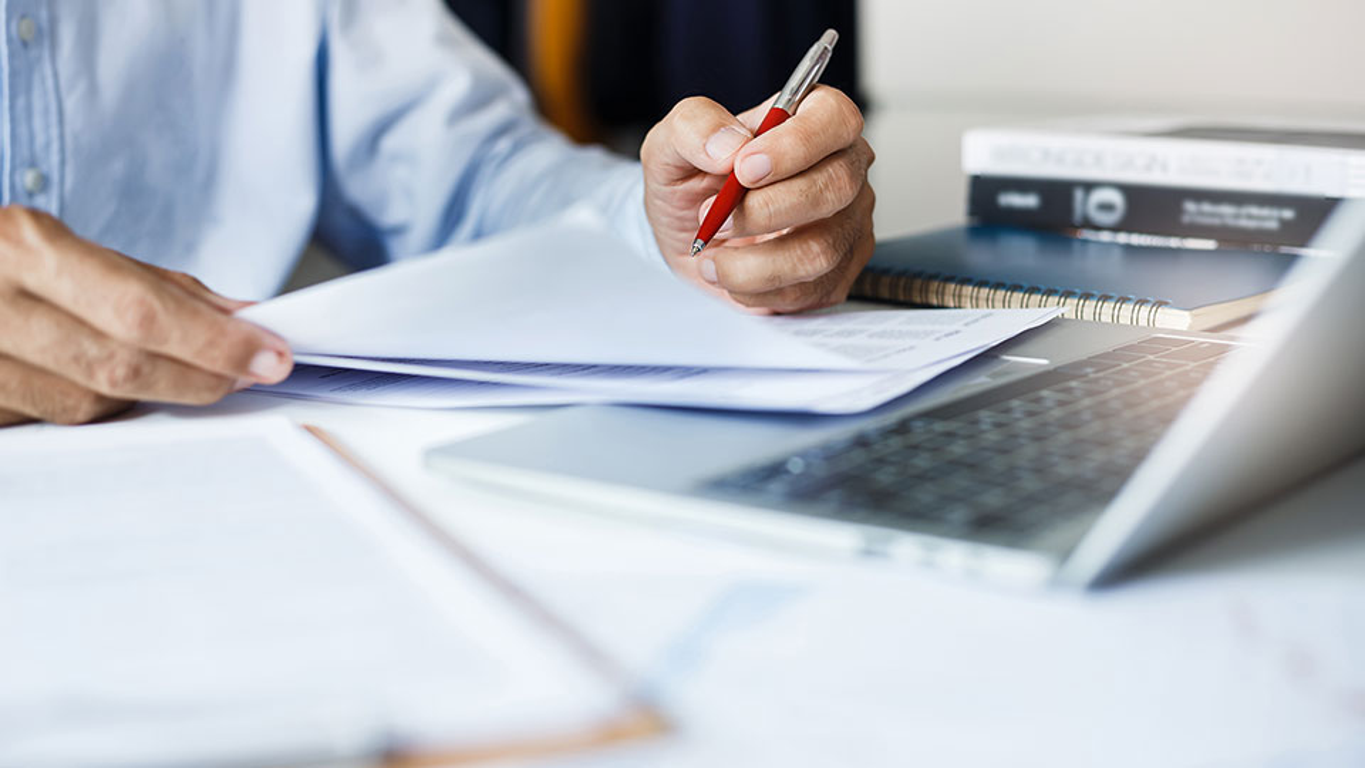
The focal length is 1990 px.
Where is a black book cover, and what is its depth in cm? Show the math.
Location: (1149, 209)
Endpoints: (967, 198), (1323, 221)
Size in the image = sqrt((1323 - 967)**2 + (221 - 198)**2) = 357 px
True size ~ 16.0 cm
Distance = focal length * true size / size in the image = 1990 * 16.0 / 357 = 89.2 cm
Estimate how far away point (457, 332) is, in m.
0.668
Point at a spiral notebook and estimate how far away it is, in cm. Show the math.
Location: (1074, 276)
Endpoints: (869, 268), (1274, 285)
Size in the image = sqrt((1274 - 869)**2 + (285 - 268)**2) = 405 px
True size ~ 16.7 cm
Distance = focal length * true size / size in the image = 1990 * 16.7 / 405 = 82.1 cm
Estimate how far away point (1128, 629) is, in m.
0.516
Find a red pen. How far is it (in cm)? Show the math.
Location: (769, 121)
Endpoints: (693, 255), (832, 30)
Size in the image = sqrt((832 - 693)**2 + (255 - 30)**2) = 264 px
True size ~ 10.4 cm
Distance = focal length * true size / size in the image = 1990 * 10.4 / 264 = 78.4 cm
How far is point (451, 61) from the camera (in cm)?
107.7
